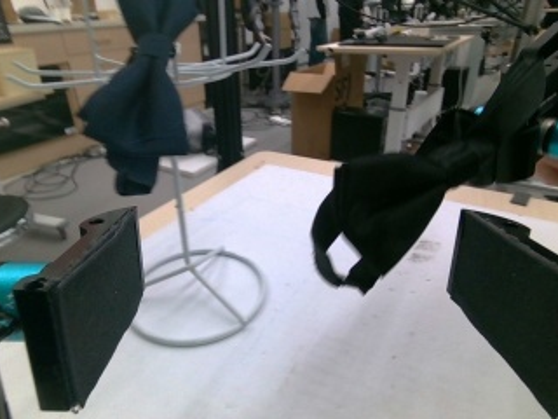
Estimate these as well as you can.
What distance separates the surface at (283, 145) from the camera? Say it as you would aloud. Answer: Two hundred seventy-six centimetres
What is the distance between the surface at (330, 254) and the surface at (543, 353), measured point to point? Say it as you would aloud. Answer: Thirty-six centimetres
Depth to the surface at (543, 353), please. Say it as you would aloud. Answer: Seven centimetres
